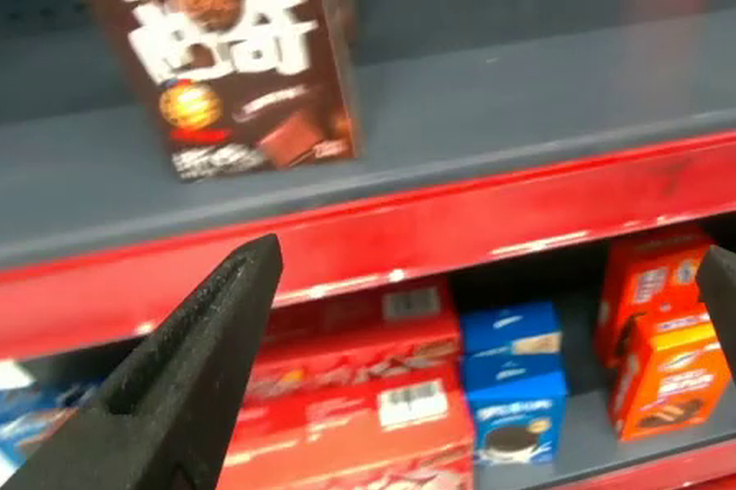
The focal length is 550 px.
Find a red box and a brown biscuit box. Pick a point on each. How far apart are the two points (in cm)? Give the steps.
Red box: pixel (350, 456), depth ≈ 43.3 cm
Brown biscuit box: pixel (234, 51), depth ≈ 21.9 cm
Offset in the image plane ≈ 22.8 cm
Depth offset = 43.3 − 21.9 = 21.4 cm
Total distance = √(offset in the image plane² + depth offset²) = √(22.8² + 21.4²) = 31.3 cm
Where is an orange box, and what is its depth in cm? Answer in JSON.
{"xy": [674, 374], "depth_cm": 49.6}
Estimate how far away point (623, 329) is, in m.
0.585
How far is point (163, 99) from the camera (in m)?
0.229
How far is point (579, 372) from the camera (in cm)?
63.6
